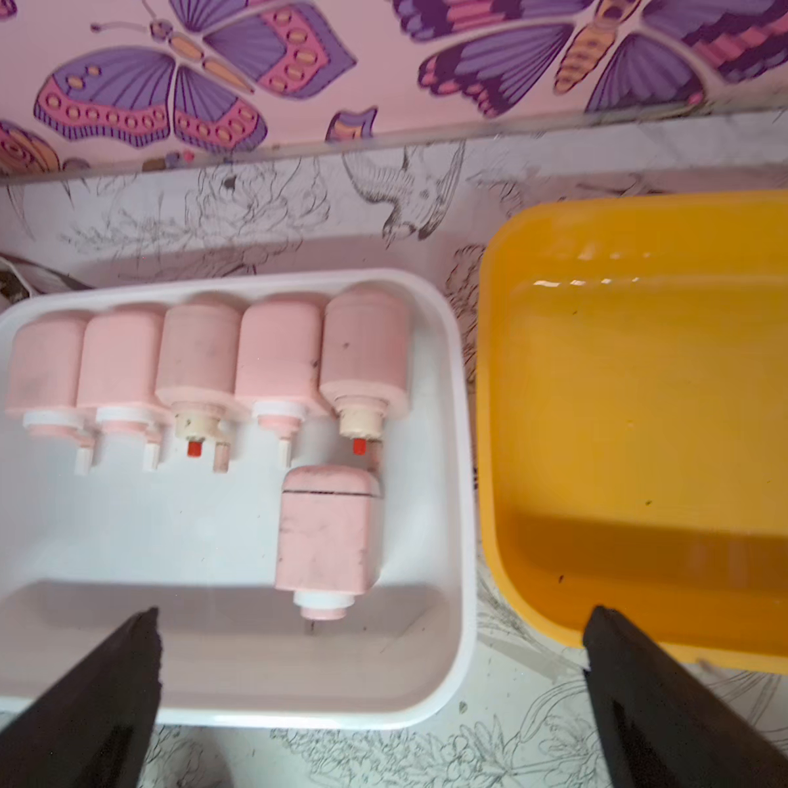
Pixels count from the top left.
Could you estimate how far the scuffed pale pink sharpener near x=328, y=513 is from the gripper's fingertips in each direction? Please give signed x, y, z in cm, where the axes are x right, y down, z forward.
(-2.7, 1.8, 16.4)

